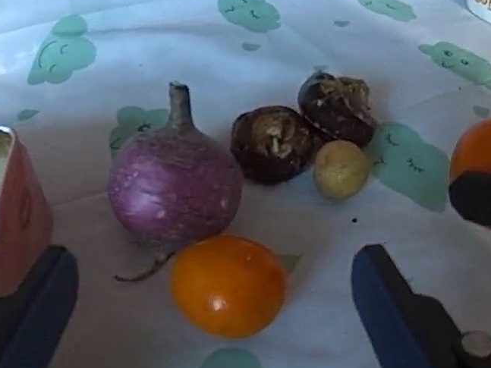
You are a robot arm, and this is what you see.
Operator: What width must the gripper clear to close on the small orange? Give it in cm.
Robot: Approximately 3.9 cm
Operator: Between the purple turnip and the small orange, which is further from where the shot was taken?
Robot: The purple turnip
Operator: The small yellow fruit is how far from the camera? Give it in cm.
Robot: Approximately 19.0 cm
